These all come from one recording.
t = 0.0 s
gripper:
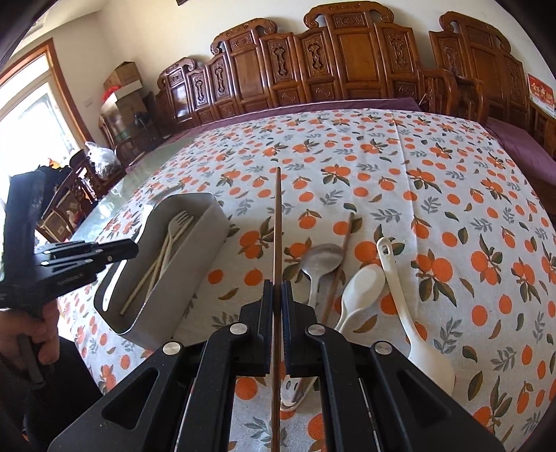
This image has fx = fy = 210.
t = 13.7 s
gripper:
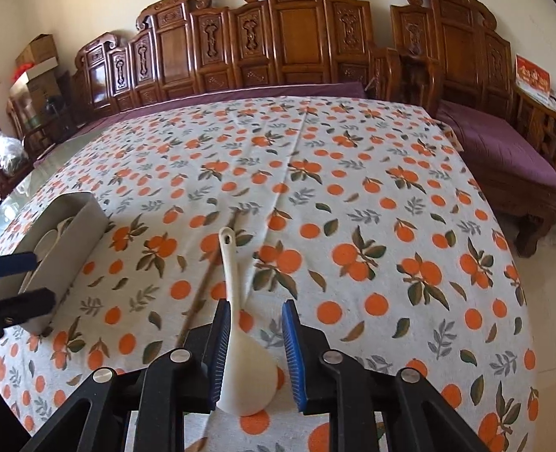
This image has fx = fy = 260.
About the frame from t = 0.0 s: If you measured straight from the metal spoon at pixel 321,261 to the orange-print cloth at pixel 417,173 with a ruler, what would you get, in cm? about 21.7 cm
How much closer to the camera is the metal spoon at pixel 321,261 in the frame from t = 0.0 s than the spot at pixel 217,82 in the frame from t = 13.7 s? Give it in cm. 100.0 cm
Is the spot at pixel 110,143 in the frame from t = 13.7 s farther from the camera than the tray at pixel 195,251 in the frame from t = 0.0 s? yes
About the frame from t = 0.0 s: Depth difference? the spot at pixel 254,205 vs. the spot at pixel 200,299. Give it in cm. about 9.0 cm
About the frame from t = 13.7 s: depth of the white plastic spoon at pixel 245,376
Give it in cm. about 14.6 cm
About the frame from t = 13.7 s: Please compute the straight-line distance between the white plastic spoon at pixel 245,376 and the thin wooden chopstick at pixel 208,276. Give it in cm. about 11.2 cm
